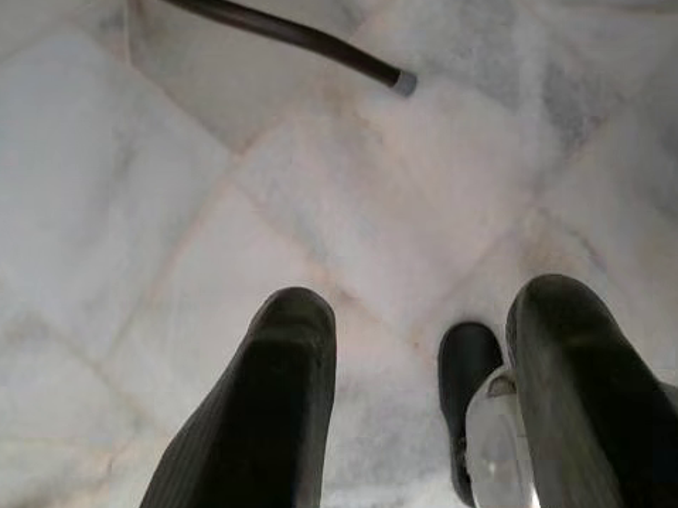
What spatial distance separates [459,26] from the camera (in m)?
0.64

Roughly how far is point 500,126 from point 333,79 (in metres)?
0.19

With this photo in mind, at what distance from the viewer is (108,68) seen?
704mm

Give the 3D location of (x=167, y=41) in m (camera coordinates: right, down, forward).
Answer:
(-0.196, -0.244, 0.693)

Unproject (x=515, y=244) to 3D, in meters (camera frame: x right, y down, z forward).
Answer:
(0.190, -0.011, 0.611)

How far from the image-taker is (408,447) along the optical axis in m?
0.61

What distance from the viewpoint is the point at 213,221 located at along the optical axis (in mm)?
663

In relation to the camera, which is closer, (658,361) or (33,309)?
(658,361)

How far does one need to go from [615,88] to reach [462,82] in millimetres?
165

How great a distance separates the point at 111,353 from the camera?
0.67 m

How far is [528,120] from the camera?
24.43 inches

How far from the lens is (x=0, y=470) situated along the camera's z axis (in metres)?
0.68

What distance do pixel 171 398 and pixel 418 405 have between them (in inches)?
10.71

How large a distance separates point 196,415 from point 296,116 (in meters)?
0.61

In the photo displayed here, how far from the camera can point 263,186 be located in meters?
0.66

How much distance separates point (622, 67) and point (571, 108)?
7.1 centimetres

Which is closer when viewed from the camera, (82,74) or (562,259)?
(562,259)

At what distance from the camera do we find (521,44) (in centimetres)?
62.7

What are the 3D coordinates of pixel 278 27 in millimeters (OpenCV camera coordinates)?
(-56, -212, 556)

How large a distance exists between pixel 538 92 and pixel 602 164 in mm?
104

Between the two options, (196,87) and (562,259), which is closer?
(562,259)
